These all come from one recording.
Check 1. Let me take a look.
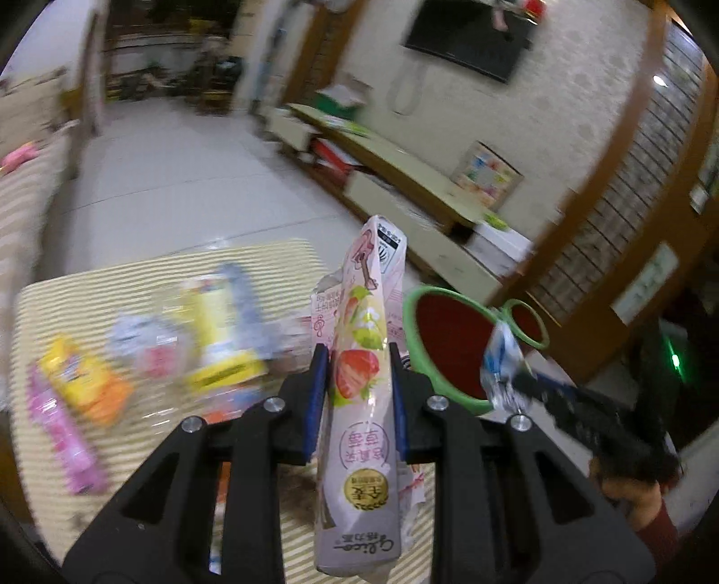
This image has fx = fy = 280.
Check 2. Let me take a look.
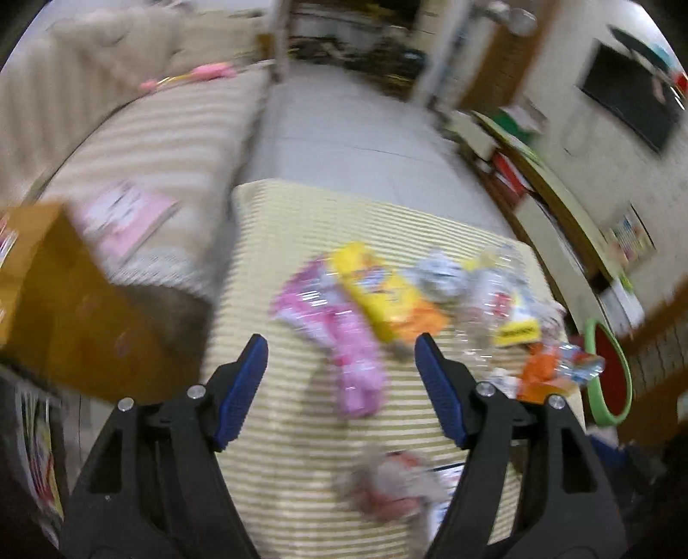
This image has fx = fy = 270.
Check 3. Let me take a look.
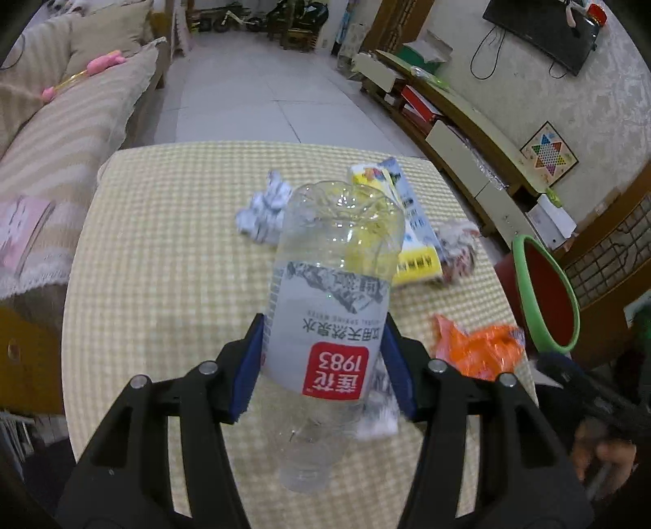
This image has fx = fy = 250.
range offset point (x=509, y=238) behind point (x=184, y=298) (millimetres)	800
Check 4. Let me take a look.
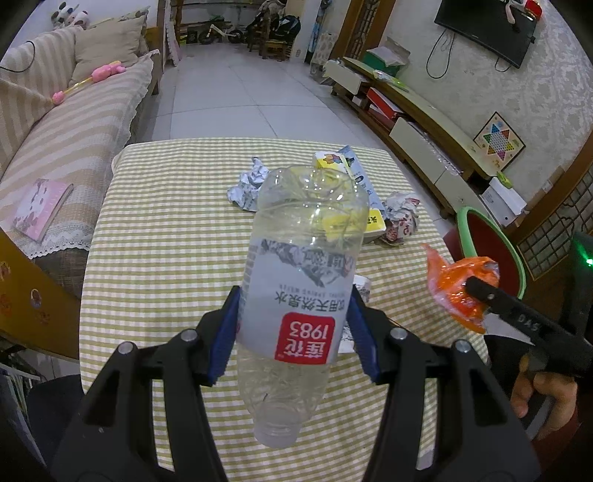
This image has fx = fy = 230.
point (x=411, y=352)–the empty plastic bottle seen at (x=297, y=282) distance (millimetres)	52
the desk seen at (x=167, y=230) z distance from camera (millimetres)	243
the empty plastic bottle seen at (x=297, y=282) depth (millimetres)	89
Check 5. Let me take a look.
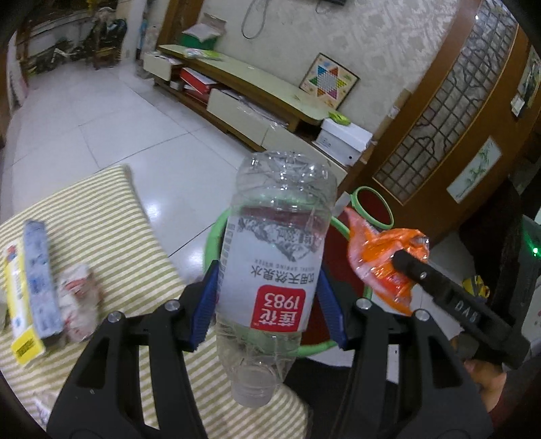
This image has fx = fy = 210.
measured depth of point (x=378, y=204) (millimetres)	959
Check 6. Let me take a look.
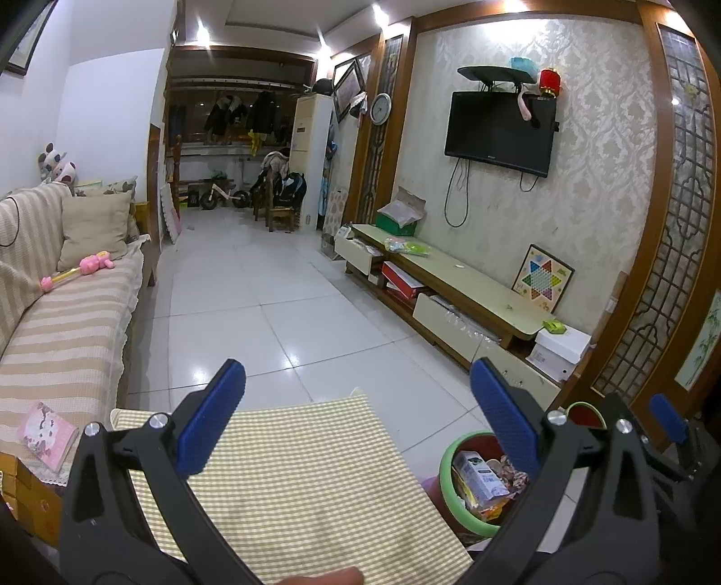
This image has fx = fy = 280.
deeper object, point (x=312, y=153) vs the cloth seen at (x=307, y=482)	point (x=312, y=153)
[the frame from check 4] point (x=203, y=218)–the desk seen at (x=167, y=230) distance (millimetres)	48
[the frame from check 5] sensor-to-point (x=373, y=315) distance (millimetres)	67
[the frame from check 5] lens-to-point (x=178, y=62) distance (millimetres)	1080
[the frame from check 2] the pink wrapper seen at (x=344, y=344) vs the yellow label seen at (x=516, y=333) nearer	pink wrapper
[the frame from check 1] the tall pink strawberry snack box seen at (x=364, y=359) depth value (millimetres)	101
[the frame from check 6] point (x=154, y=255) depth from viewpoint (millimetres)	1662
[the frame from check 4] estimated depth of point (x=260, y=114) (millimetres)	1303
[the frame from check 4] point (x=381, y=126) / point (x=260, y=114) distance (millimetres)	845
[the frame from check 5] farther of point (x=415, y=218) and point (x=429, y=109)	point (x=415, y=218)
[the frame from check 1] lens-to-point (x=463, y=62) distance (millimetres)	1072
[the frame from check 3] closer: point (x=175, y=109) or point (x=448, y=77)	point (x=175, y=109)
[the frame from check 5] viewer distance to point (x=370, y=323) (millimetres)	62
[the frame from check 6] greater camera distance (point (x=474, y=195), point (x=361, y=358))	point (x=474, y=195)
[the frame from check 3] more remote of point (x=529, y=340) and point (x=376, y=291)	point (x=529, y=340)
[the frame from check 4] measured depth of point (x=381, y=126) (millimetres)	1418
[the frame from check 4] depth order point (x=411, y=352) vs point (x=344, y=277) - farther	point (x=344, y=277)
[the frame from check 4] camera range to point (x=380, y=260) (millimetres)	291
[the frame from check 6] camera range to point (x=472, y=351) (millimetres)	1283
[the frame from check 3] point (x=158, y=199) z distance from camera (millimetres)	226
